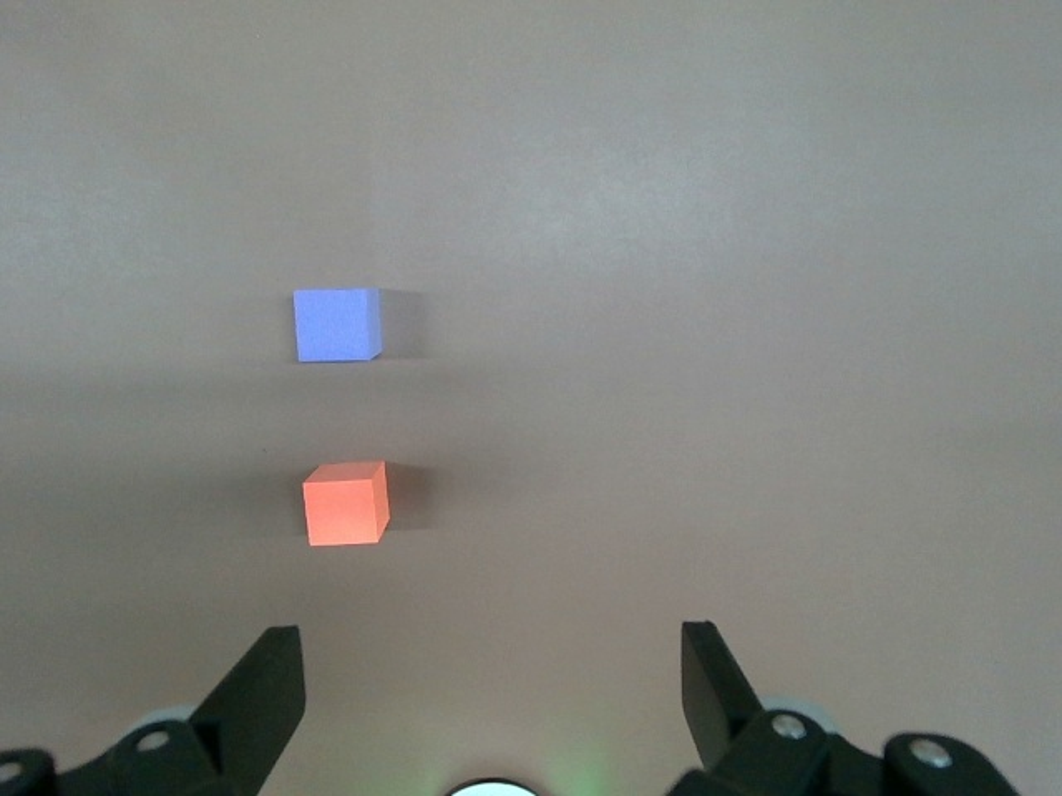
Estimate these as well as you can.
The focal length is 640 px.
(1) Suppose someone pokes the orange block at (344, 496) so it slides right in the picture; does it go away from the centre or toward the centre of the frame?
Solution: toward the centre
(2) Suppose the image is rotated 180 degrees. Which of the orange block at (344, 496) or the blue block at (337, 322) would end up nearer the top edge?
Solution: the orange block
